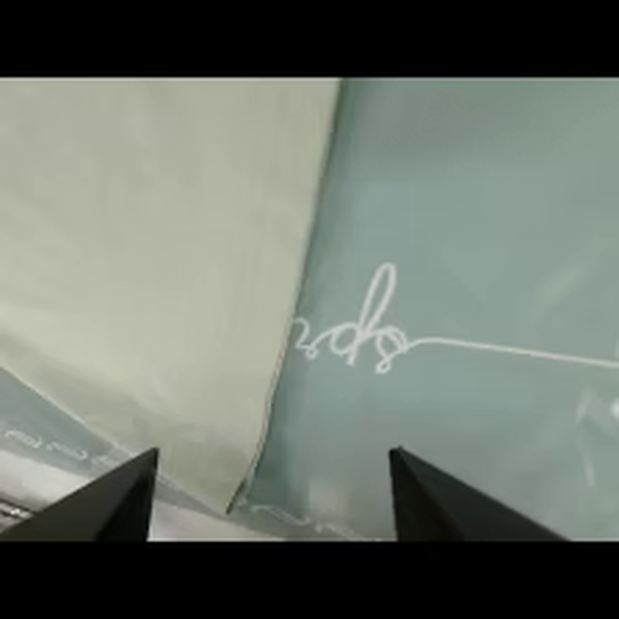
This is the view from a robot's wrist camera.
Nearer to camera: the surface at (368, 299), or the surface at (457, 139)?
surface at (457, 139)
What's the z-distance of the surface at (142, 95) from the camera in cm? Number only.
21.7
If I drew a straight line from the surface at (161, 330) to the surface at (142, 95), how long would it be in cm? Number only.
10.0
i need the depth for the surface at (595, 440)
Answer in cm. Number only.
21.2
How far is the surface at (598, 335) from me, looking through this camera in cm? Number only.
19.2
